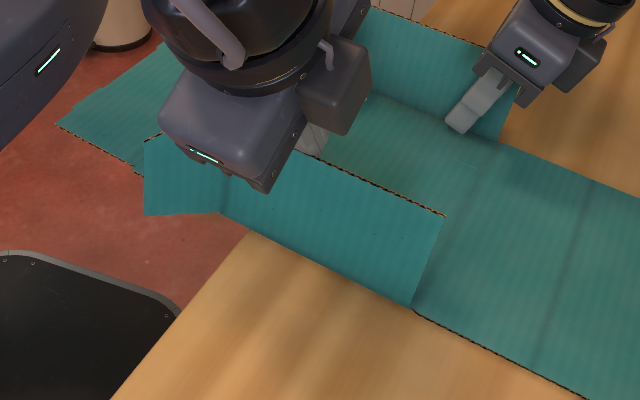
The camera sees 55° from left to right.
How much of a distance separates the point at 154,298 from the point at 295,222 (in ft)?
2.467

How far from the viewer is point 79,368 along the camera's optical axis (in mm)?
985

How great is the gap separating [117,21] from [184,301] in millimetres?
986

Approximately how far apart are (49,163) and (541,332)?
1501 millimetres

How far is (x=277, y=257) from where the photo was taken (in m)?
0.418

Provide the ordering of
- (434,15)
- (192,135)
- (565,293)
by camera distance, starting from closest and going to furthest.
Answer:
1. (192,135)
2. (565,293)
3. (434,15)

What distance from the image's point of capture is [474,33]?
63.8 cm

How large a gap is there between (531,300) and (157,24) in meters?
0.311

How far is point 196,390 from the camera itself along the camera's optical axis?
1.146 feet

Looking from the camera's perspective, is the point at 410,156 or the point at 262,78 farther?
the point at 410,156

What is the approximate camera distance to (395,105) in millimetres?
539

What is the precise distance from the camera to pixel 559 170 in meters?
0.503

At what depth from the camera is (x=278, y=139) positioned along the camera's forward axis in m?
0.270

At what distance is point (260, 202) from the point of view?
412 mm

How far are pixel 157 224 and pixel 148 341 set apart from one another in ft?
1.739

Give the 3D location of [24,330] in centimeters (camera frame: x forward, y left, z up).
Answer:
(101.9, 49.1, -21.7)

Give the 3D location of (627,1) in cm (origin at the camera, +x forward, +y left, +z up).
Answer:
(40.5, -20.3, 13.1)

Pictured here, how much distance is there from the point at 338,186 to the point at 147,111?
0.210m

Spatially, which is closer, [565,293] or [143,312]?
[565,293]

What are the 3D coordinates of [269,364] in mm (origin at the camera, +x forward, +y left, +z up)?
(365, 30, -98)

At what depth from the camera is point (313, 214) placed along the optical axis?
395 mm

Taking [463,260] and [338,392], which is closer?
[338,392]

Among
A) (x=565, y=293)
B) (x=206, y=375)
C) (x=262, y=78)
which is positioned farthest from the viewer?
(x=565, y=293)
